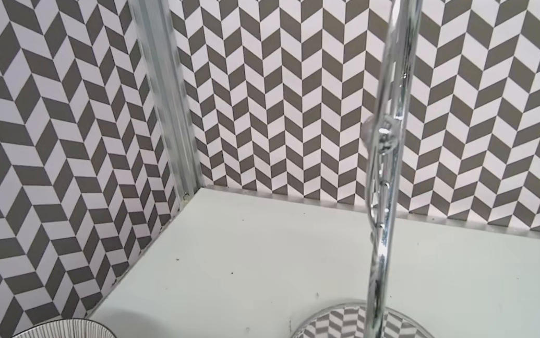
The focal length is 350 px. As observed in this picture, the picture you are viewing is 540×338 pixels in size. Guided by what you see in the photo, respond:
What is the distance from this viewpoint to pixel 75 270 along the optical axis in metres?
0.401

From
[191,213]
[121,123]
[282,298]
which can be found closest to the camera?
[282,298]

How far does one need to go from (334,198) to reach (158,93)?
0.915ft

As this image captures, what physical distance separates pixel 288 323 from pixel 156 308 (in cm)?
14.2

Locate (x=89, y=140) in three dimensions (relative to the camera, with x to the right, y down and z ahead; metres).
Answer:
(-0.203, -0.028, 0.405)

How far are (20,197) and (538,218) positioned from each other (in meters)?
0.567

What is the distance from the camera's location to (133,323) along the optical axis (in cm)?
36.0

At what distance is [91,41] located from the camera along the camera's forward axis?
1.299ft

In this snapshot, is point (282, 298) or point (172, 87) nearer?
point (282, 298)

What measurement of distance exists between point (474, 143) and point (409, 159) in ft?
0.240

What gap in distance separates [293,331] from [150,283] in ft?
0.562

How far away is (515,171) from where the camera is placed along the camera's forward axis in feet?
1.316

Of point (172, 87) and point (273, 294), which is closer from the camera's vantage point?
point (273, 294)

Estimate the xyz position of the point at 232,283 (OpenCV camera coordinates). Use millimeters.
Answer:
(-41, 122, 392)

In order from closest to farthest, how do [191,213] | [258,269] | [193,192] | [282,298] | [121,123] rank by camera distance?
[282,298], [258,269], [121,123], [191,213], [193,192]

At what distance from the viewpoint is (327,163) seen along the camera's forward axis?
0.471 metres

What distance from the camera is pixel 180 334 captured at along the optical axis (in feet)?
1.133

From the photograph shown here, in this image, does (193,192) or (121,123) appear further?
(193,192)

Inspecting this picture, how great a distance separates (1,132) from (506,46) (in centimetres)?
48.5

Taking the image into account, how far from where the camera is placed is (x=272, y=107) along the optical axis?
462 millimetres

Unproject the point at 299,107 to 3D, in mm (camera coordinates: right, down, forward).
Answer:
(41, -72, 449)

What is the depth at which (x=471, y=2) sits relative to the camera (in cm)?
34.5

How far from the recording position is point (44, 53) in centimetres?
34.8
